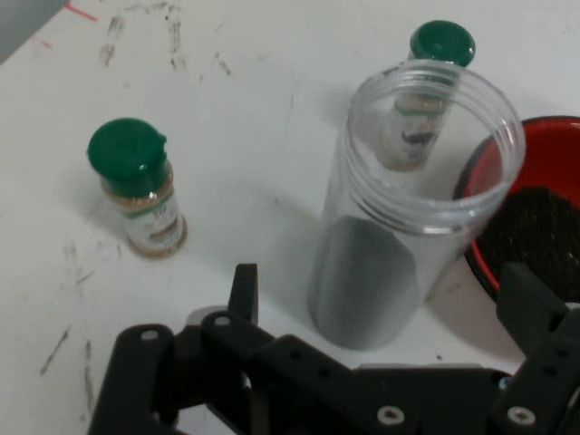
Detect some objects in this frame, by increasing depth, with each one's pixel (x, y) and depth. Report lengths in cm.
1. clear plastic jar: [389, 236], 19.8 cm
2. spice jar with green lid: [129, 156], 27.1 cm
3. red bowl: [552, 160], 36.2 cm
4. spice jar with green lid: [395, 162], 39.1 cm

